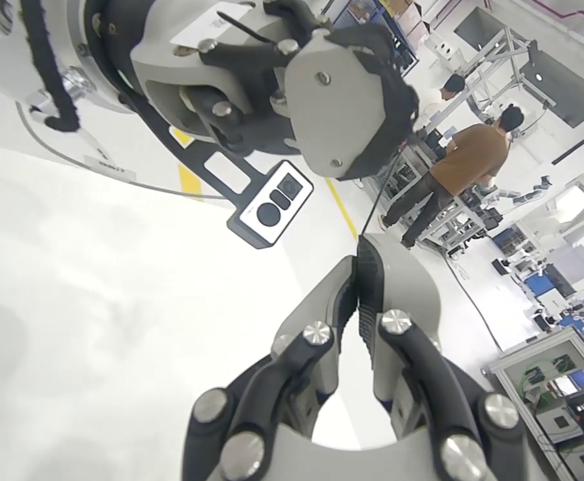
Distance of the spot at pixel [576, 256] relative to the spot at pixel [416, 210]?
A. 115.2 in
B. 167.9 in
B
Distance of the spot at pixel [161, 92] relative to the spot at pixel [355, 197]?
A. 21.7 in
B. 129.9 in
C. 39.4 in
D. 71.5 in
B
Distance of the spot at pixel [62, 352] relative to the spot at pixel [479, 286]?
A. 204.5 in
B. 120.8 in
A
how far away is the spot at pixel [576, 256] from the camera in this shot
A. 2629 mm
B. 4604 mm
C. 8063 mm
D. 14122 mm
B
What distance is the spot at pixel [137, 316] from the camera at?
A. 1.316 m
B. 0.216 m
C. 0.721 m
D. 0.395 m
D
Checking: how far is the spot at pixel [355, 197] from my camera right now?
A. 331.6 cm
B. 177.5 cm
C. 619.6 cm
A
